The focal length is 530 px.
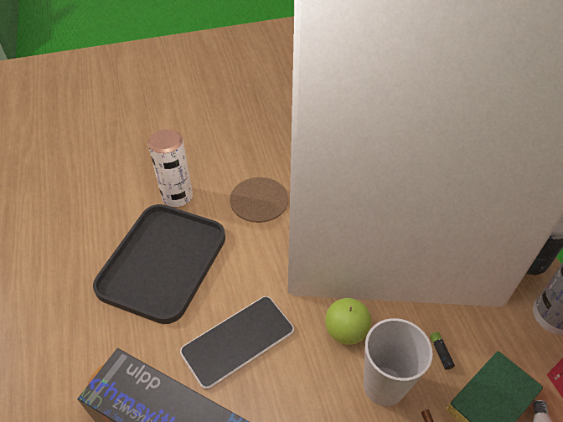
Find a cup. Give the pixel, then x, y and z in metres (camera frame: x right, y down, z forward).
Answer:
(395, 358), at (0.149, 0.192, 0.696)

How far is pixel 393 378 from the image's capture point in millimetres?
596

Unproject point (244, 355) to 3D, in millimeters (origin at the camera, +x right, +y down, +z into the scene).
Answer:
(-50, 196, 723)

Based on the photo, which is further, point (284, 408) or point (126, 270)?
point (126, 270)

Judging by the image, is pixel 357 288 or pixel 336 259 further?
pixel 357 288

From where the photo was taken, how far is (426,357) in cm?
62.7

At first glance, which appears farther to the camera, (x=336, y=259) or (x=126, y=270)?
(x=126, y=270)

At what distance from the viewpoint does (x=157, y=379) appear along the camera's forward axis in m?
0.433

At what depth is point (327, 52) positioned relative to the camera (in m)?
0.472

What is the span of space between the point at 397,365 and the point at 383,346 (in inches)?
1.74

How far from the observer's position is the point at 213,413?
41.6 centimetres

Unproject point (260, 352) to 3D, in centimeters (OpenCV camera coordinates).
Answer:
(-2.9, 19.3, 72.6)

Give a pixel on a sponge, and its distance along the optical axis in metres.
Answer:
(495,393), 0.671 metres

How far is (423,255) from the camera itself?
696 millimetres

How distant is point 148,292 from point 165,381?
0.374 metres

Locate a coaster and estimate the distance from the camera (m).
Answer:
[259,199], 0.908 m

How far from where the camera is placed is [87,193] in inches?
36.25

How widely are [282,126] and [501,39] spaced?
611 millimetres

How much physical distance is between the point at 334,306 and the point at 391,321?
0.102m

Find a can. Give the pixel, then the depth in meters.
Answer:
(171, 167), 0.825 meters

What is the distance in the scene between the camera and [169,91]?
1103 mm
